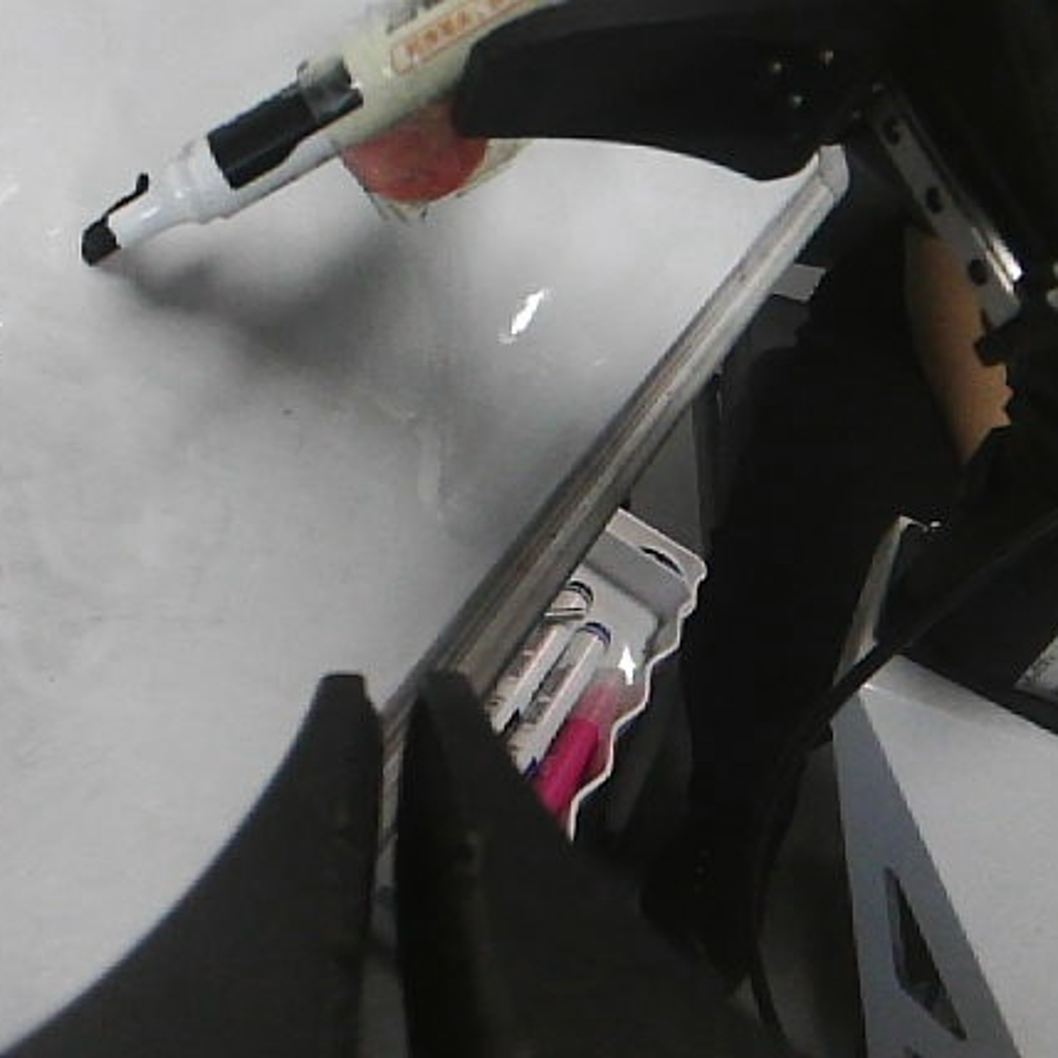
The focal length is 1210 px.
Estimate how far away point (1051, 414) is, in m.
0.433
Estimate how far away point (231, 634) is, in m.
0.244
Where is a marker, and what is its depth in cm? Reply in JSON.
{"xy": [401, 63], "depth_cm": 20.6}
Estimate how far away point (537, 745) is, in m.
0.494
